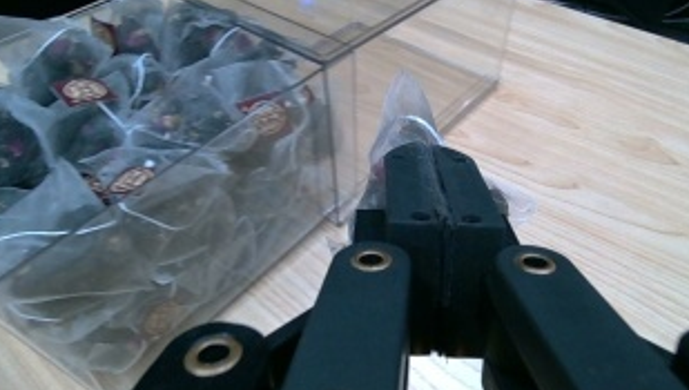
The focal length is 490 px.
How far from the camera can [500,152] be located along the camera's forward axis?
1.050 feet

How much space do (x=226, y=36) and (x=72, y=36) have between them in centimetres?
6.7

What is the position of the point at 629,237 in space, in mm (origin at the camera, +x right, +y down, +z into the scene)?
(165, 25, 267)

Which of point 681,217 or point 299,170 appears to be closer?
point 299,170

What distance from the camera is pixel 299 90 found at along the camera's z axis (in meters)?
0.207

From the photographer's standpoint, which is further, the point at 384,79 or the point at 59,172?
the point at 384,79

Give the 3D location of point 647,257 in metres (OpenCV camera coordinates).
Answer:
(0.169, 0.035, 0.257)

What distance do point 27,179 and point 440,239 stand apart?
0.204m

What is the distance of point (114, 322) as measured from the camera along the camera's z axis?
0.198 metres

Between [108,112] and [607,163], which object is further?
[607,163]

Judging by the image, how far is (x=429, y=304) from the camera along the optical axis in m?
0.085

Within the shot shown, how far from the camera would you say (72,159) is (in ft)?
0.693

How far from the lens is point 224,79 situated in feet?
0.688

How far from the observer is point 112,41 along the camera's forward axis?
0.803 ft

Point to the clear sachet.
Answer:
[404,112]

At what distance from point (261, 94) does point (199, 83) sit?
2.6 centimetres

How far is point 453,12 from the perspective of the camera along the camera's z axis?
0.264m

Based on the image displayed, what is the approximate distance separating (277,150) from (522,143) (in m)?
0.187
